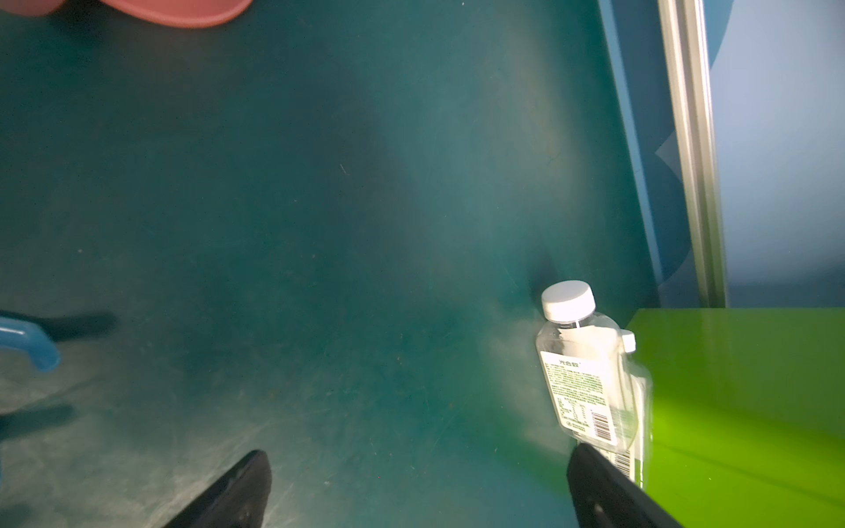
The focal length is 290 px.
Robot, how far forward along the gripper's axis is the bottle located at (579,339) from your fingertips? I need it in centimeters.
About 14.8 centimeters
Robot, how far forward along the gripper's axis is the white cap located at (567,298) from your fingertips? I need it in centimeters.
About 16.2 centimeters
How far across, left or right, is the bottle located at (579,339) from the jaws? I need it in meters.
Right 0.146 meters
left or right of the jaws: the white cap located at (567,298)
Right
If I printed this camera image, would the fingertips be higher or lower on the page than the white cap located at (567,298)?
Lower
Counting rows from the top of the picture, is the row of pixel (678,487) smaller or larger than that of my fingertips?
Larger
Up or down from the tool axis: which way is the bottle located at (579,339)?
Down
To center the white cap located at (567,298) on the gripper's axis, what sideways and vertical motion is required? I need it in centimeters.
Right 13.6 centimeters and down 3.7 centimeters
